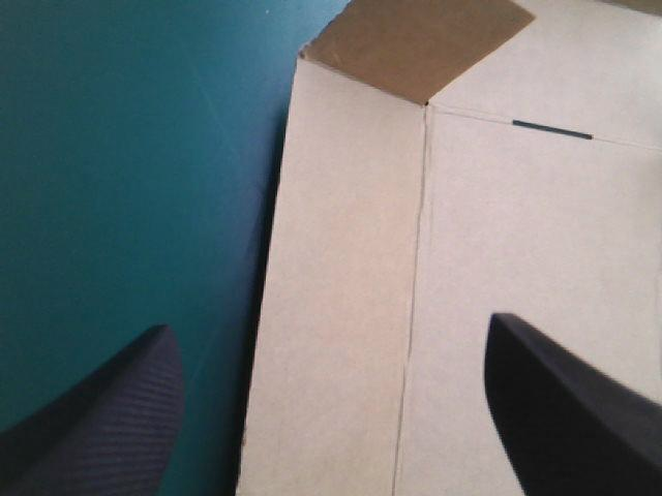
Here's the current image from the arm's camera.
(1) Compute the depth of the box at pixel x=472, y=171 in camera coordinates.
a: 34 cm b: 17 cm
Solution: a: 34 cm
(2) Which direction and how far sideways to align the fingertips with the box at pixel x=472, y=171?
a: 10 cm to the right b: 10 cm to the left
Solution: a: 10 cm to the right
